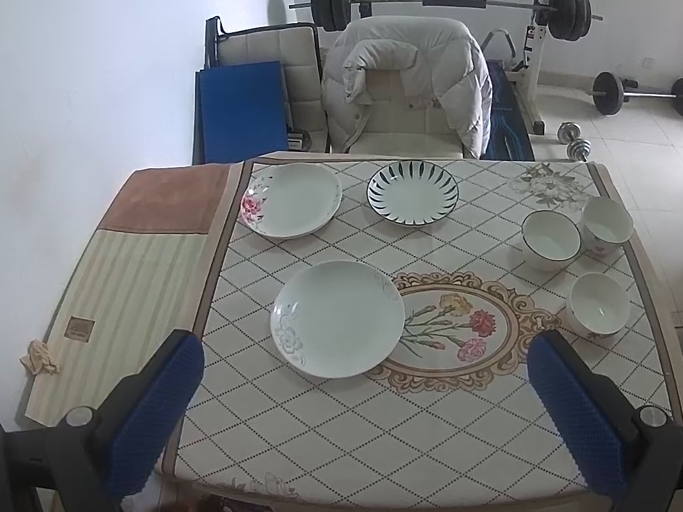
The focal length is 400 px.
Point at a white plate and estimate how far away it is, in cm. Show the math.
Position in the image: (338, 318)
Opposite edges: (272, 335), (404, 302)
Span in pixels = √((404 - 272)² + (335 - 302)²) = 136 px
True span ≈ 21.2 cm
Distance from the camera = focal length · true span / span in pixels = 400 · 21.2 / 136 = 62.4 cm
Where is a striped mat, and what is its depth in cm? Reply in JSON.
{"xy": [128, 287], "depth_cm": 68.1}
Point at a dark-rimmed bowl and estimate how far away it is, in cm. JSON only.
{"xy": [551, 240], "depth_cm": 66.5}
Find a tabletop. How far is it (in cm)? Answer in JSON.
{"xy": [361, 435], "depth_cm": 49.0}
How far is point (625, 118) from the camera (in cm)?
214.8
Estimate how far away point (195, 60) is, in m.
1.188
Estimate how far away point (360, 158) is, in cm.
88.1
